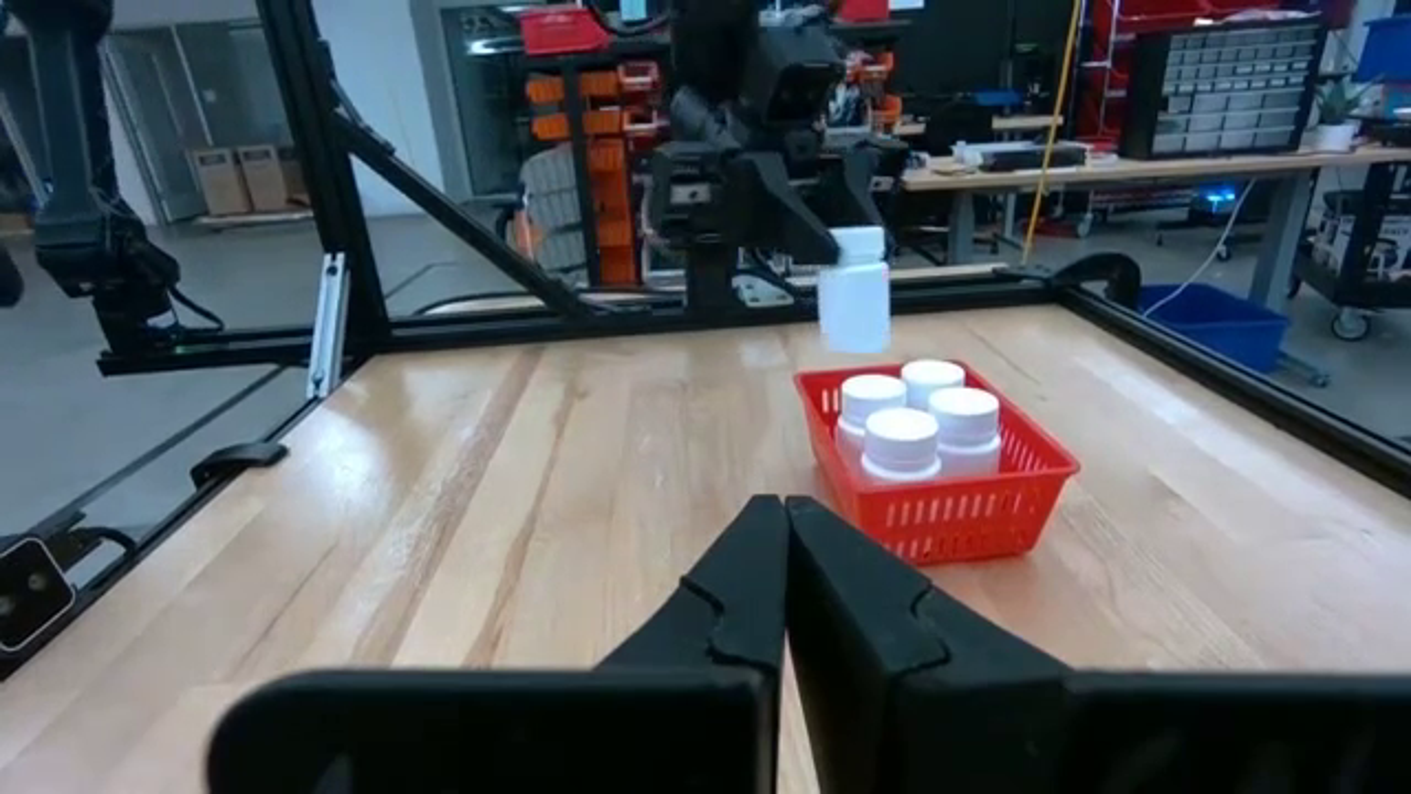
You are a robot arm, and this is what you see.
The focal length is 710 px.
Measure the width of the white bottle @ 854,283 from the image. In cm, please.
~3.9 centimetres
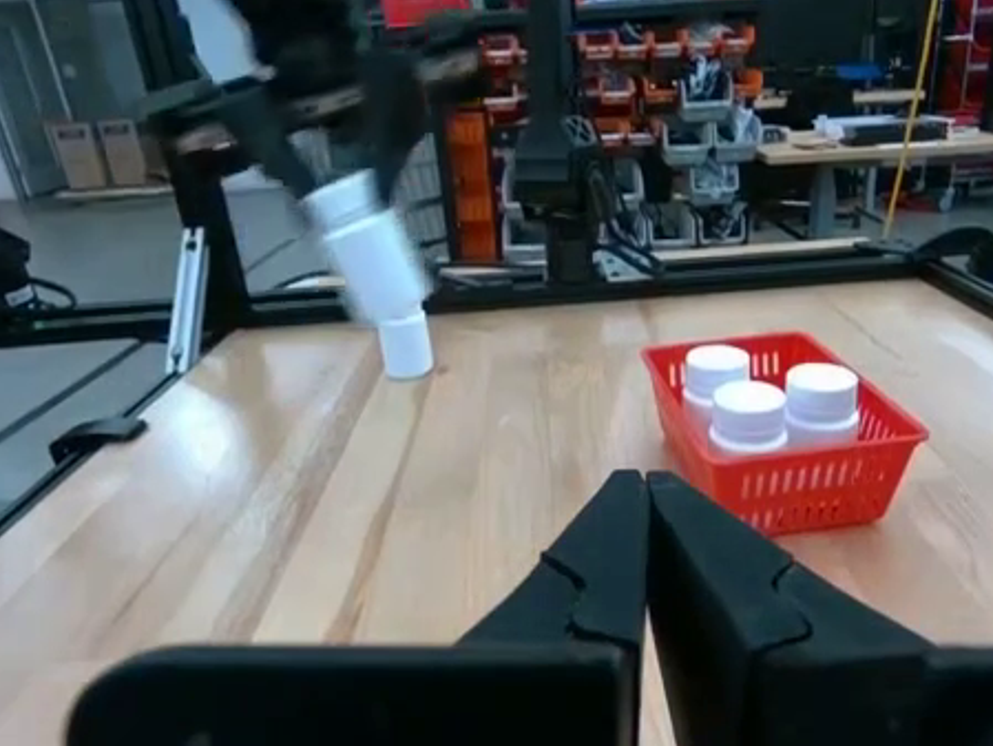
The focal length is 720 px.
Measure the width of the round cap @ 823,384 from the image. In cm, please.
~3.4 centimetres
